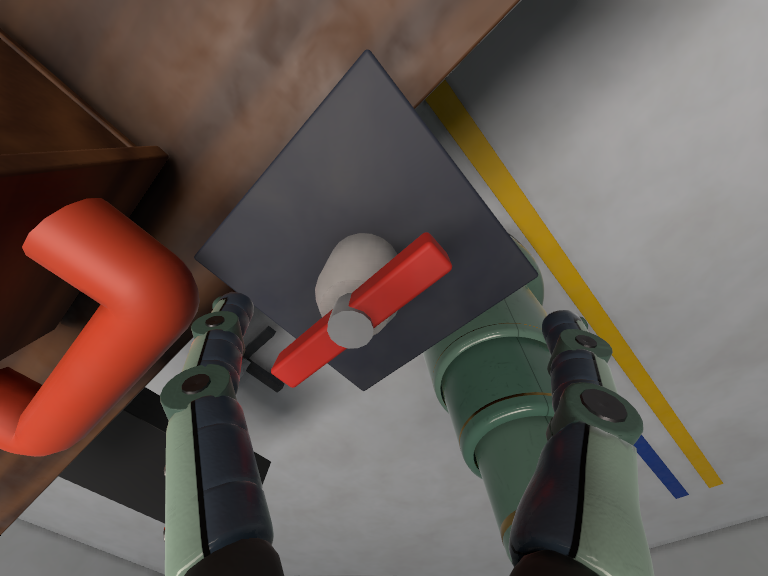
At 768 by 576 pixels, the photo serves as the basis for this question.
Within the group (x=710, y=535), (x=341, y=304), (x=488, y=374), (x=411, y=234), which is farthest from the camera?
(x=710, y=535)

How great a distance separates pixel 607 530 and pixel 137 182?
261 millimetres

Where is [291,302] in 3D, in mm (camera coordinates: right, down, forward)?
(-56, 9, 180)

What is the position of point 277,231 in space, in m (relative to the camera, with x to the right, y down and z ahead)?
(-0.057, -0.030, 0.160)

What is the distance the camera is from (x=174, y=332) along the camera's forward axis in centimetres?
15.9

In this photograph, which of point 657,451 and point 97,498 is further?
point 97,498

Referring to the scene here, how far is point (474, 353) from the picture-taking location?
603mm

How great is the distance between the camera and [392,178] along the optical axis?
145mm

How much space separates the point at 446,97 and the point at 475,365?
28.48 inches

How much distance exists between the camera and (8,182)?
0.388ft

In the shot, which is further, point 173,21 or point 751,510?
point 751,510

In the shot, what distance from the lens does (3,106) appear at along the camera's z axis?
0.144m

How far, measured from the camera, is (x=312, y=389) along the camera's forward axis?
1380 mm

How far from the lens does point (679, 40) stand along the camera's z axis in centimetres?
75.5

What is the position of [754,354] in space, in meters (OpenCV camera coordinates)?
(1.496, 0.269, 1.199)

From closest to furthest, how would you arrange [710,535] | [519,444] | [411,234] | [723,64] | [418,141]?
[418,141], [411,234], [519,444], [723,64], [710,535]

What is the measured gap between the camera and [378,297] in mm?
110

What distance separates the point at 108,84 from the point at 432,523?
241.6 cm

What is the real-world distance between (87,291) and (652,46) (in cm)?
121.0

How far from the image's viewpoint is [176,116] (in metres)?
0.193

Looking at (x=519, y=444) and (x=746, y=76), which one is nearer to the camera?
(x=519, y=444)

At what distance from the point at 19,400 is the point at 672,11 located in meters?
1.329

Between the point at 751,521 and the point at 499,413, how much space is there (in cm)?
261.8
